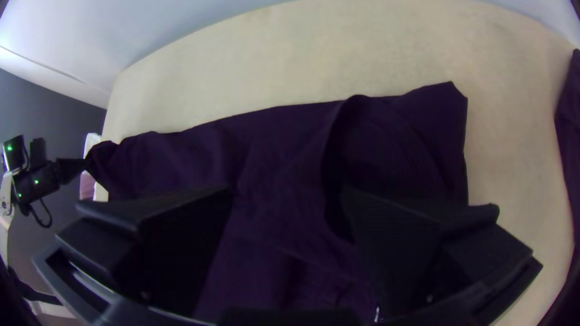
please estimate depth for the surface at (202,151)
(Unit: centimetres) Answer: About 21.2 cm
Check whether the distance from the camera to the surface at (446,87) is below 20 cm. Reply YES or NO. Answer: YES
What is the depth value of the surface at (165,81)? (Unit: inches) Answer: About 12.0 in
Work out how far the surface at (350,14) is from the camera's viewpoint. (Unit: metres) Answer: About 0.187 m
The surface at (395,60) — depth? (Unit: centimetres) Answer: About 16.0 cm
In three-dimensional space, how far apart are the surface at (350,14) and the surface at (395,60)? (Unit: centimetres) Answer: About 7.5 cm
